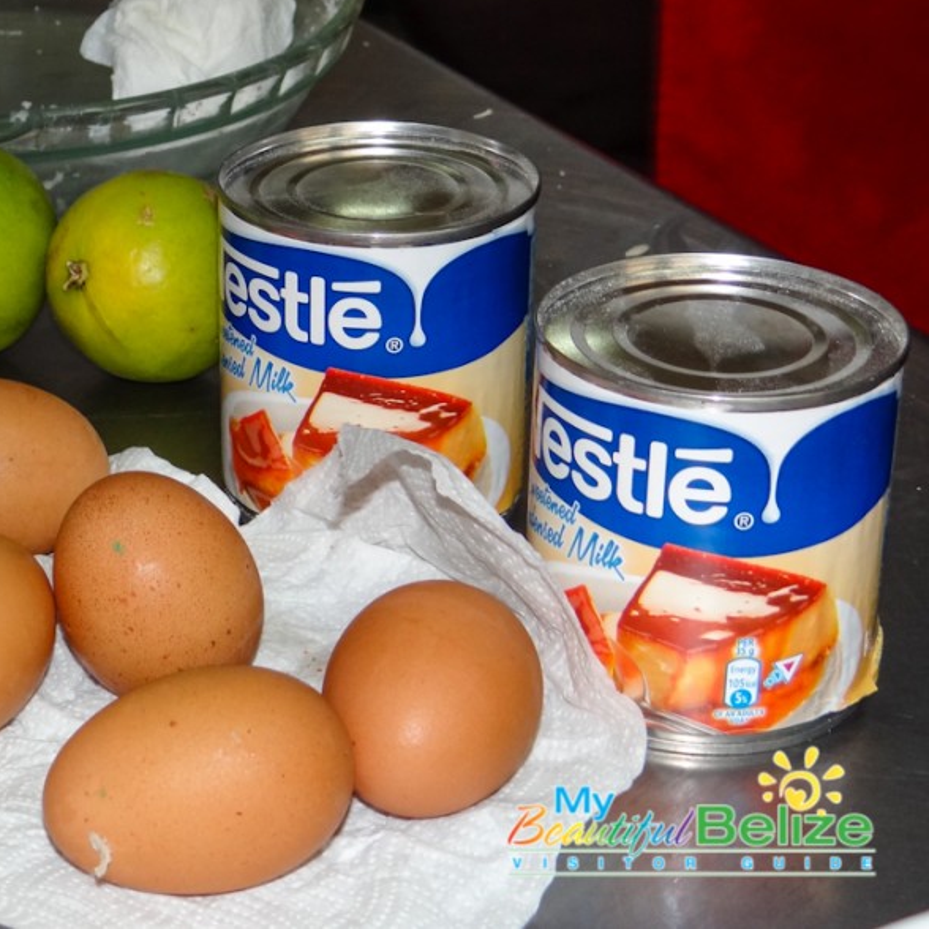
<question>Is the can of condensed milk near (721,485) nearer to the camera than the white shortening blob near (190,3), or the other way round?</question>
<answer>the can of condensed milk</answer>
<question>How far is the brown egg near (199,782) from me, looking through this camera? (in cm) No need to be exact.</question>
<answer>48 centimeters</answer>
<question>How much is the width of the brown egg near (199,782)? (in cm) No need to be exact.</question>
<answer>4 centimeters</answer>
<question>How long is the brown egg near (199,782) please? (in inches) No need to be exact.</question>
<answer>2 inches</answer>
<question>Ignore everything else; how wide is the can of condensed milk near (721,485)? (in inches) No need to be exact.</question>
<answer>3 inches</answer>
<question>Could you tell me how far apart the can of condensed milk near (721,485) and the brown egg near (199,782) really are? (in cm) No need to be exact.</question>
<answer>11 centimeters</answer>
